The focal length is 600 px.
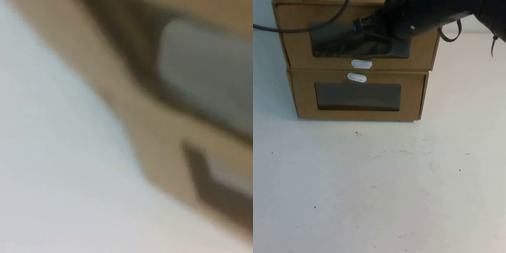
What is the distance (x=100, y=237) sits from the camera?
0.413 meters

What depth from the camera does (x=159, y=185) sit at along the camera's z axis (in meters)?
0.398

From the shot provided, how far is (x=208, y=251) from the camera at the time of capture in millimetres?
384

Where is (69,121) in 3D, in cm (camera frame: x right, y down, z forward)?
(-4.3, -0.4, 46.1)

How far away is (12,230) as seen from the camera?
436 millimetres

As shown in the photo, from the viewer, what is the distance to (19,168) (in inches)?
17.97

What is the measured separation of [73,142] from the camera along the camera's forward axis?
0.452 m

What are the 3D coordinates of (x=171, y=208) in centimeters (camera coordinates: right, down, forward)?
(3.0, 5.5, 40.5)

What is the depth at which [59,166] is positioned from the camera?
0.447m

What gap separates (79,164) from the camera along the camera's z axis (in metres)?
0.442

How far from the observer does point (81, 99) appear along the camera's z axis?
46.6cm
